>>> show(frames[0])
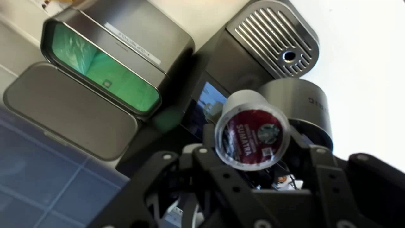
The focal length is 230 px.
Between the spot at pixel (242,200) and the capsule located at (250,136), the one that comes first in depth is the spot at pixel (242,200).
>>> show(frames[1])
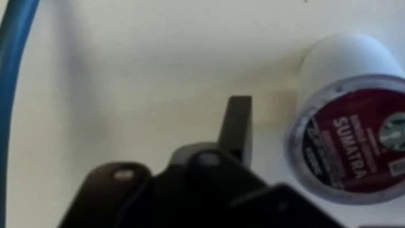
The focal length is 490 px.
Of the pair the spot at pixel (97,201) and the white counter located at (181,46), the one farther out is the white counter located at (181,46).
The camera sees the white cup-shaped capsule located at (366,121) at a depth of 146 mm.
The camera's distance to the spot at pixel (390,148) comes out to 149 mm.
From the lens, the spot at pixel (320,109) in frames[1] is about 147 mm away.
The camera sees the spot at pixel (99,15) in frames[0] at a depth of 431 mm.
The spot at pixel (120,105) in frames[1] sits 209 mm from the camera.
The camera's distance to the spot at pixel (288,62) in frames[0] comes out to 512 mm.
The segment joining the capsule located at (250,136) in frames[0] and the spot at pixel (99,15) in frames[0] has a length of 412 mm.
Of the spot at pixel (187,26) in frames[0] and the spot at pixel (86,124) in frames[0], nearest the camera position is the spot at pixel (86,124) in frames[0].
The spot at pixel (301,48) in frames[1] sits 185 mm from the camera.
